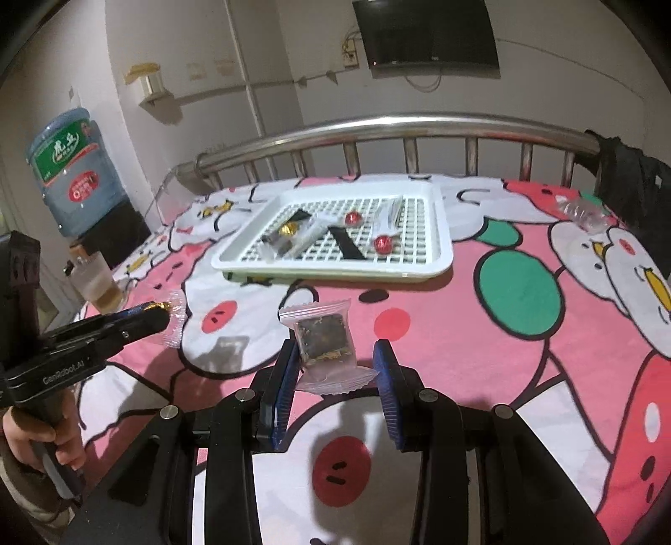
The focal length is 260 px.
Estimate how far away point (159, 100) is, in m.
0.514
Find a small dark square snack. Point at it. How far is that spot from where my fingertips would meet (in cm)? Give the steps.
Where the fingertips would meet: pixel (335, 351), depth: about 12.9 cm
Small dark square snack: pixel (322, 337), depth: about 12.0 cm
Forward = object depth - fingertip depth = 12.0 - 12.9 = -0.9 cm
Right of the fingertips: about -0.6 cm
Down from the fingertips: about -0.9 cm
Distance = sqrt(forward^2 + right^2 + down^2) = sqrt((-0.9)^2 + (-0.6)^2 + (-0.9)^2) = 1.4 cm
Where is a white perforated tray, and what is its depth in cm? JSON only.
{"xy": [422, 248], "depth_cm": 30.6}
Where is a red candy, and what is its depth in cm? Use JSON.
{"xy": [383, 245], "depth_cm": 30.1}
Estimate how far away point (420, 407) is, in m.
0.070
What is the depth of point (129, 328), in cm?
13.3
